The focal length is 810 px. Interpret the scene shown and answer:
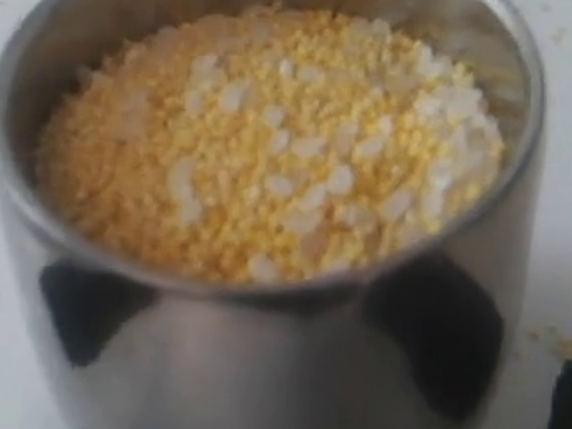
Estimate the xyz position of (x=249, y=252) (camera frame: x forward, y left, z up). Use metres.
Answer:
(0.091, 0.004, -0.004)

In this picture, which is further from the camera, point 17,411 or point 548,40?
point 548,40

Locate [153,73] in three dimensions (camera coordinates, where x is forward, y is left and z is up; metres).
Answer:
(0.112, 0.019, 0.020)

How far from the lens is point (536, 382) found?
15.7cm

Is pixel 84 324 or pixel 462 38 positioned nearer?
pixel 84 324

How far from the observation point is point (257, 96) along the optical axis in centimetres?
10.8

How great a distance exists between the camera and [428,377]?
97 millimetres

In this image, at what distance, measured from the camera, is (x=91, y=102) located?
4.25 inches

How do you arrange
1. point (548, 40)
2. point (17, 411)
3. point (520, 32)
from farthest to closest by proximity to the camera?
1. point (548, 40)
2. point (17, 411)
3. point (520, 32)

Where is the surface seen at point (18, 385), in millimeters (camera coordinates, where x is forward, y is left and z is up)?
(156, 52, -33)

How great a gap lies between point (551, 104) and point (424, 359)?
0.13 meters

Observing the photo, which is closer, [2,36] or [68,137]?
[68,137]

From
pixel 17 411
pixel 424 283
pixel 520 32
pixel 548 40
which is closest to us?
pixel 424 283

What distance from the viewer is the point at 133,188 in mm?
97

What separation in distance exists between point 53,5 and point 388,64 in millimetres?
47

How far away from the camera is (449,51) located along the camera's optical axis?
0.380 ft

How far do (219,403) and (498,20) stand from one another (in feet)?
0.20

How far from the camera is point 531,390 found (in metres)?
0.16

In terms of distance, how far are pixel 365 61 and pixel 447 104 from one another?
0.01m

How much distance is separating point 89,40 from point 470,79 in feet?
0.17

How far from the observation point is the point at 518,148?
0.312 ft

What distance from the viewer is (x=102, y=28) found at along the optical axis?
11.3 cm

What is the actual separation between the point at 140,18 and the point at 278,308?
0.188ft
